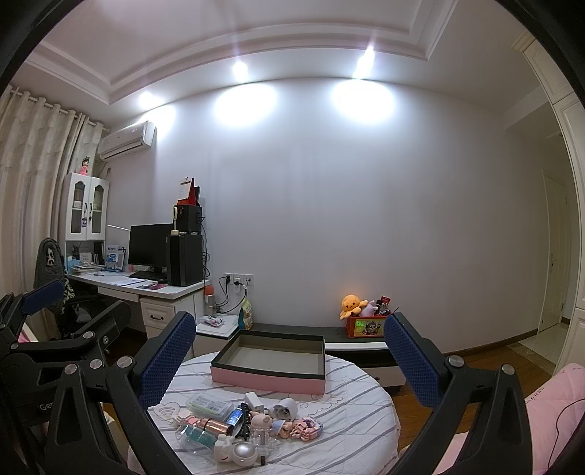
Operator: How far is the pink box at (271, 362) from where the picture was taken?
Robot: The depth is 0.583 m.
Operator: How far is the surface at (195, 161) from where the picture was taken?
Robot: The depth is 1.736 m.
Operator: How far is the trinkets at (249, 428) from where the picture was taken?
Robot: The depth is 0.312 m.
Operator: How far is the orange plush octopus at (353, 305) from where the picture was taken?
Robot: The depth is 1.436 m.
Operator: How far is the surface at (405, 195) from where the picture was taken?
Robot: The depth is 1.522 m.
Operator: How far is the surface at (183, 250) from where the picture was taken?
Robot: The depth is 1.430 m.
